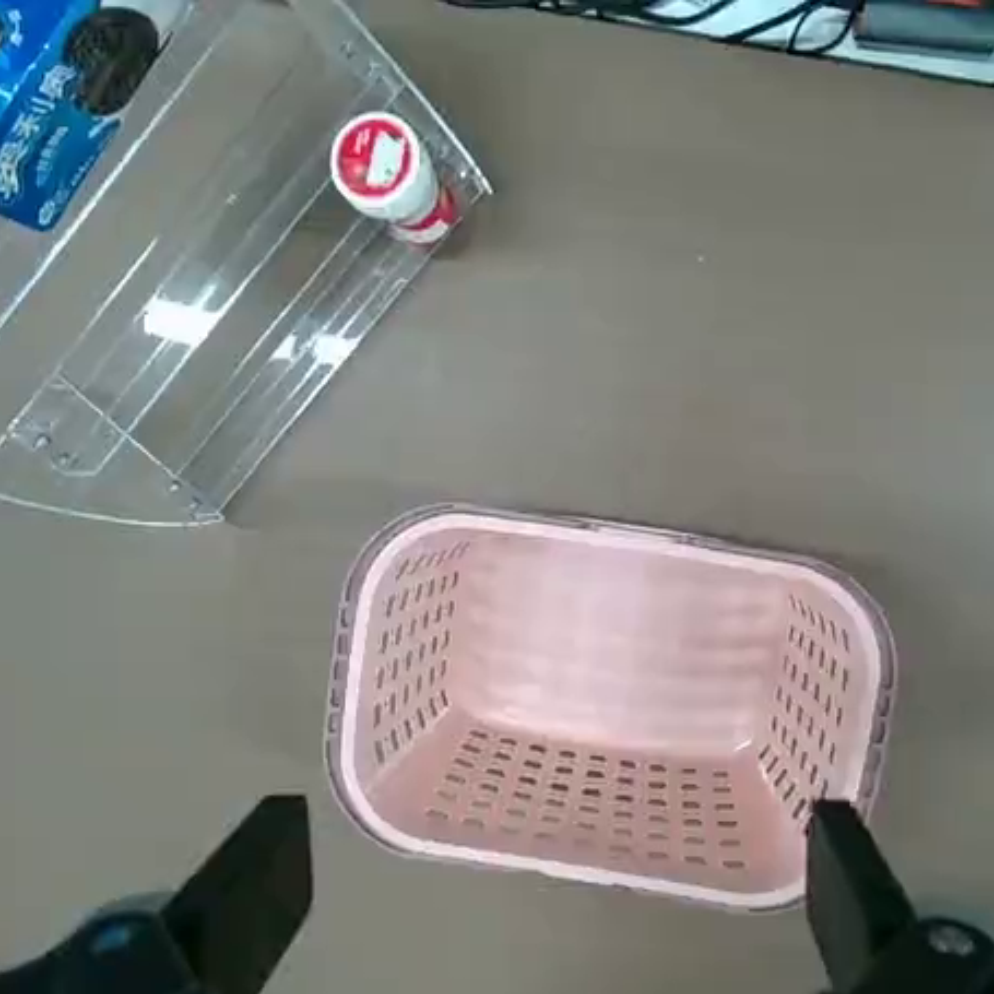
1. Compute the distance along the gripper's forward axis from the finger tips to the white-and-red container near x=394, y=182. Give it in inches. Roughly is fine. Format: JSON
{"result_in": 14}
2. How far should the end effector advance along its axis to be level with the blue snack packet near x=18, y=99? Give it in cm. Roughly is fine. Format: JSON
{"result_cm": 22}
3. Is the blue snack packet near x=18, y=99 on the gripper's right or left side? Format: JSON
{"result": "left"}
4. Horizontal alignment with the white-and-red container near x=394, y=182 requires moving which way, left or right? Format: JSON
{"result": "left"}
